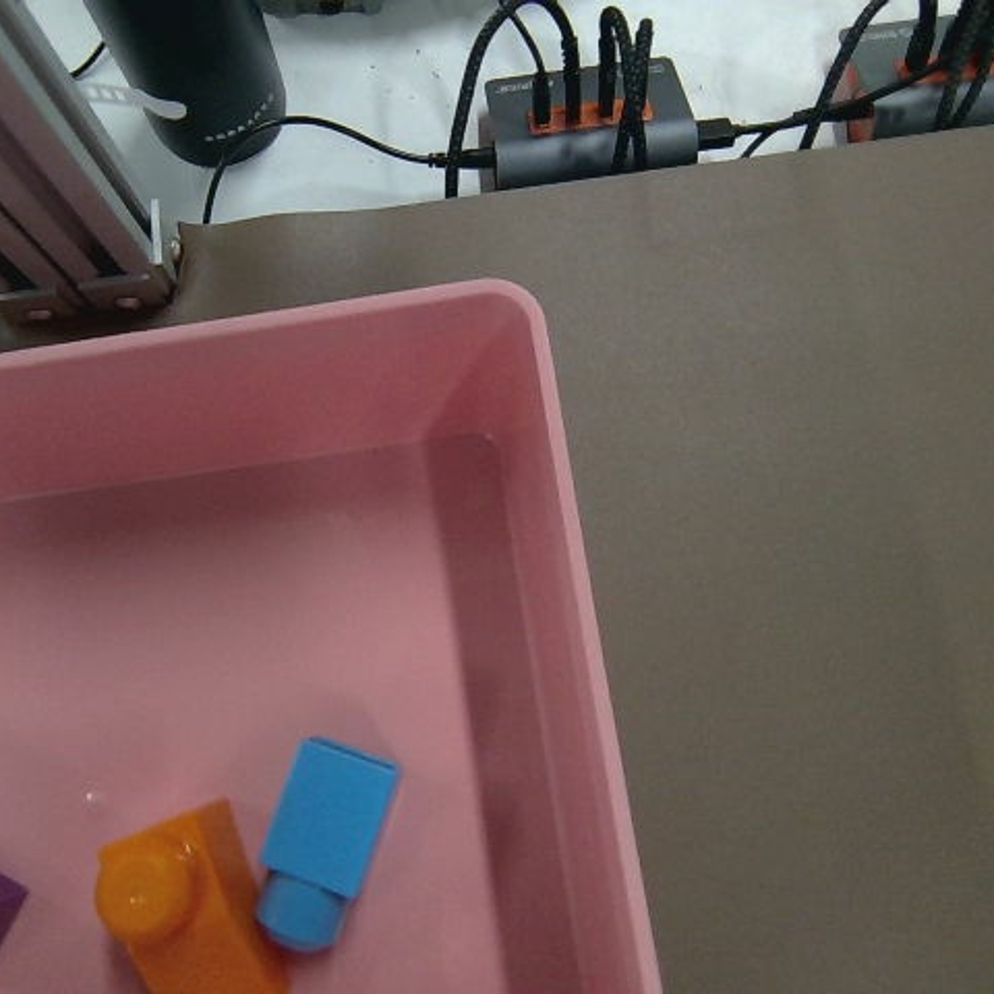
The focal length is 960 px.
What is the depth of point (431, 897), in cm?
30.8
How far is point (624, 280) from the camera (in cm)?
35.4
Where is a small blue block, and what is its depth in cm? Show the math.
Position in the image: (332, 812)
Edges: (285, 944), (353, 751)
Apparent size = sqrt((353 - 285)^2 + (944 - 751)^2) = 205 px
Real size ≈ 5.9 cm
Distance = focal length * real size / apparent size = 960 * 5.9 / 205 = 27.6 cm
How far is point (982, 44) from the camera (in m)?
0.41
